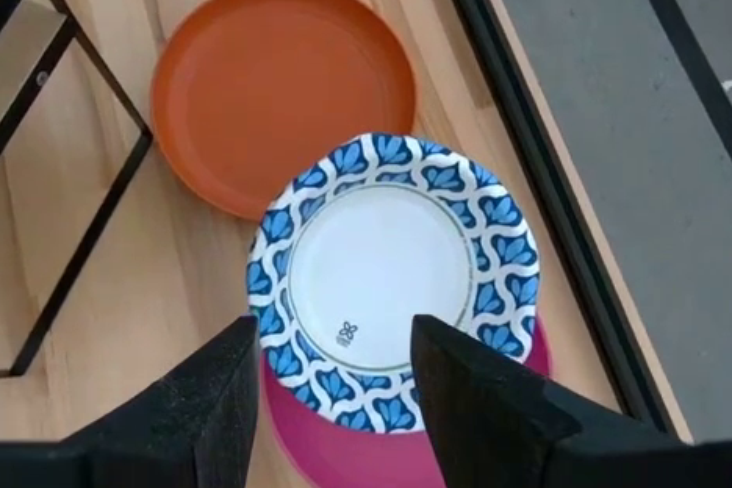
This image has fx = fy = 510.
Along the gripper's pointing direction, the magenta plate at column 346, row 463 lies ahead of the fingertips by 172 millimetres.
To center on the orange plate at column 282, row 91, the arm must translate left.
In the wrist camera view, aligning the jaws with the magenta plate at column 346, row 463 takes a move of 25 millimetres to the right and 201 millimetres down.
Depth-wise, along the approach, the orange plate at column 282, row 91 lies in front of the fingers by 320 millimetres.
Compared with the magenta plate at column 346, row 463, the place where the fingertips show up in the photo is higher.
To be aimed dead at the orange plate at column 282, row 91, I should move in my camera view up.
